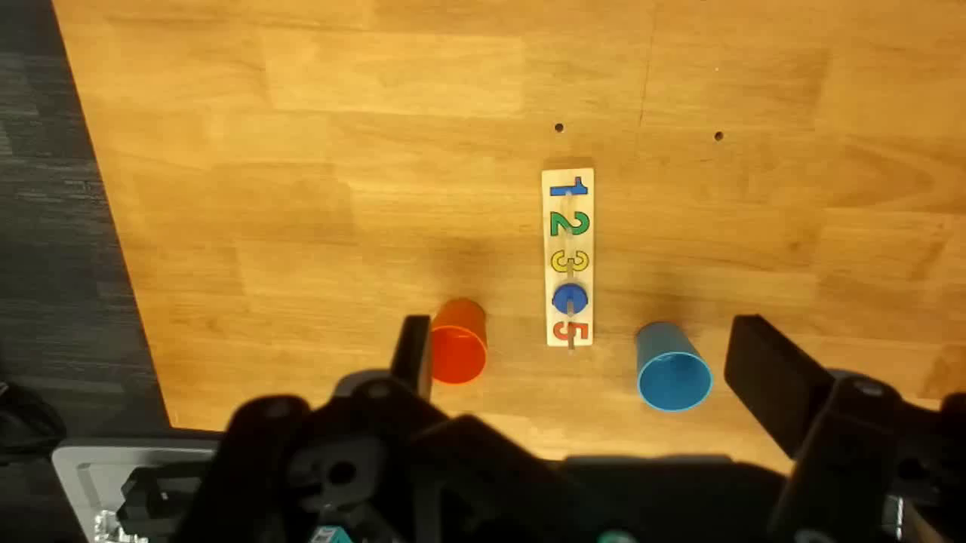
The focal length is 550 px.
grip width for the wooden number board at (x=570, y=257): 5.8 cm
length estimate for the wooden number board at (x=570, y=257): 21.2 cm
the wooden number board at (x=570, y=257) z-depth: 62.0 cm
